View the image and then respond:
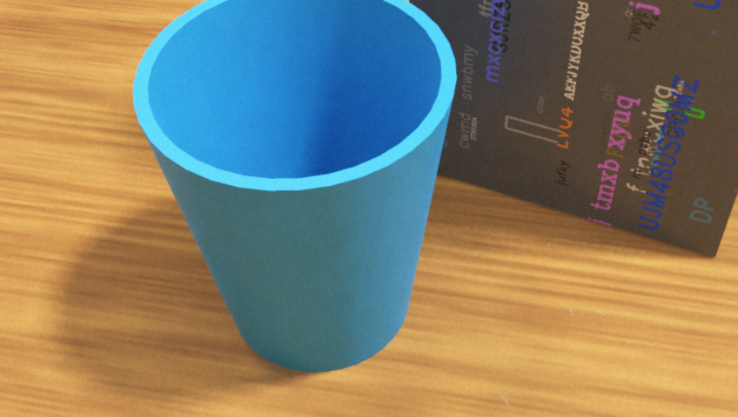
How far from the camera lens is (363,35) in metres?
0.232

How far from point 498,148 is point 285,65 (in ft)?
0.219

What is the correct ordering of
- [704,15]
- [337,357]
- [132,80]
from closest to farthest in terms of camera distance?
[704,15] < [337,357] < [132,80]

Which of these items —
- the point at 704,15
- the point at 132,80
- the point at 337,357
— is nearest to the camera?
the point at 704,15

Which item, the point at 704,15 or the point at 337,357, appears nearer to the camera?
the point at 704,15

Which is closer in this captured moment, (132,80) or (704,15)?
(704,15)

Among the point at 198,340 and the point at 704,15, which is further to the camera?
the point at 198,340

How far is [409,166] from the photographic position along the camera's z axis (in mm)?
195

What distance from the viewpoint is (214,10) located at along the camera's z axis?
224mm

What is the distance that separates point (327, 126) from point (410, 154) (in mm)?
64

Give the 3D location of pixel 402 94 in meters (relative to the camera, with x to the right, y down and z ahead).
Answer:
(0.008, -0.026, 0.233)

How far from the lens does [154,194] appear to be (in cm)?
29.1

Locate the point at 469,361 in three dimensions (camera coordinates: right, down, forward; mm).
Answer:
(25, 38, 250)

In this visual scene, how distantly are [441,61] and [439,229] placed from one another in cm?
8.0

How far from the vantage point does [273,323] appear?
231 millimetres

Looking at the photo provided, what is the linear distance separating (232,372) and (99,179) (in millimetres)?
81

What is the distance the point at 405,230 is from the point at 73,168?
0.422ft

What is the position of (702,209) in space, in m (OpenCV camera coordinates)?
(0.085, 0.000, 0.258)

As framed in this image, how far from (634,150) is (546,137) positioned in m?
0.023

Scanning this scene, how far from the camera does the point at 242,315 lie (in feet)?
0.779

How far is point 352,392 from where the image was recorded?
245mm

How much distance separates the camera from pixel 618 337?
0.253m

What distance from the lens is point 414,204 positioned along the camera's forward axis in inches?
8.26
